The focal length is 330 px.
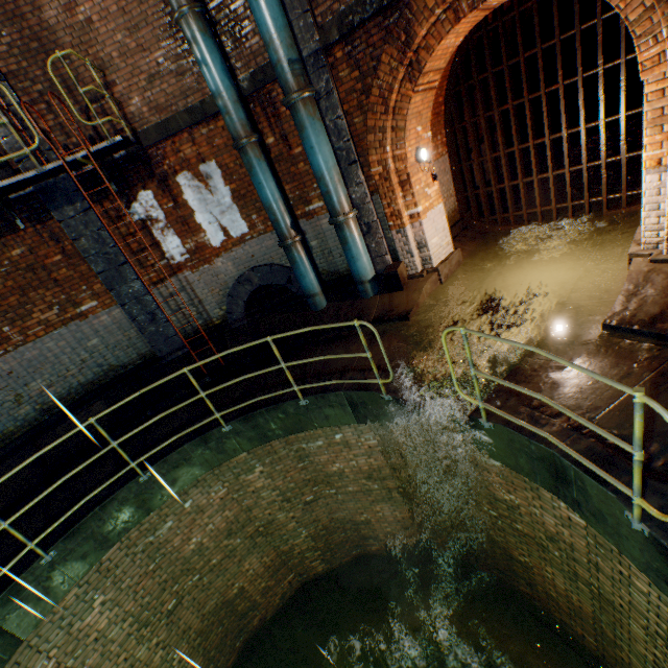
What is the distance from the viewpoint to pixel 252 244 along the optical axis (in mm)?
7809

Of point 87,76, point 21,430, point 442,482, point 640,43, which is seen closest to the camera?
point 640,43

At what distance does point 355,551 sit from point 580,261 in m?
7.91

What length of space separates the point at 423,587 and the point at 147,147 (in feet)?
39.1

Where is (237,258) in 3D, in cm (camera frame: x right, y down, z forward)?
(-229, -180, 793)

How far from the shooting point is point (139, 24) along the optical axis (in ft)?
19.8

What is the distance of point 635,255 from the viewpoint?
4711 mm

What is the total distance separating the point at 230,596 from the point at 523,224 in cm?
1063

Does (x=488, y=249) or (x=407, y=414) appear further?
(x=488, y=249)

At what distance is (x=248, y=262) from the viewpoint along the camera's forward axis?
800 centimetres

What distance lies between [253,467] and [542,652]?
7355mm

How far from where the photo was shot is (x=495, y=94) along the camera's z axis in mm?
7109

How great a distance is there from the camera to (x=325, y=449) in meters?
6.39

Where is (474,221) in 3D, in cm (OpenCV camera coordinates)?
(370, -296, 880)

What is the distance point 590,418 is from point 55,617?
7.52 m

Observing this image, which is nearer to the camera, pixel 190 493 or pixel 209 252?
pixel 190 493

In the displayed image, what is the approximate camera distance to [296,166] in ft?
22.6

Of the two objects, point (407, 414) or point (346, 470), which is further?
point (346, 470)

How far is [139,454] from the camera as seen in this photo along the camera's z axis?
5.88 metres

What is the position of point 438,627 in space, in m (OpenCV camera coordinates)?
(2.94, 8.23, 9.35)

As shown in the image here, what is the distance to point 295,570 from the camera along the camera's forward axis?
7.78 meters

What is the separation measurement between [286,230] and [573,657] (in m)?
9.64

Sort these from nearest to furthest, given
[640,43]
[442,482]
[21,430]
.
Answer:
[640,43] < [442,482] < [21,430]
